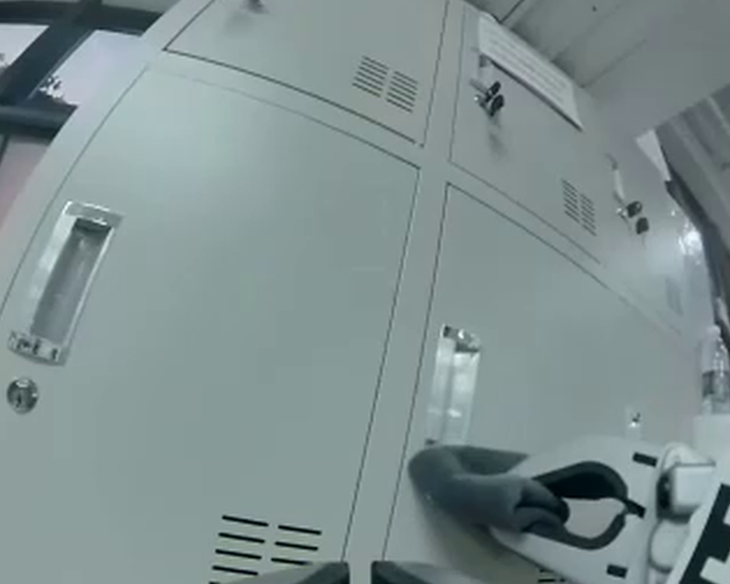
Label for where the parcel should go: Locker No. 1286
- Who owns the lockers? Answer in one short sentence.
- The photo doesn't show who owns them.
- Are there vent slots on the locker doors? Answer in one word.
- Yes
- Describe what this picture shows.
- A tilted, wide-angle view of pale metal lockers with recessed handles, locks and vent slots, with a white device with a dark grey padded part at the lower right.
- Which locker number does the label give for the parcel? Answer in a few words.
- Locker No. 1286
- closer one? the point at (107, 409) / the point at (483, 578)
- The point at (107, 409)
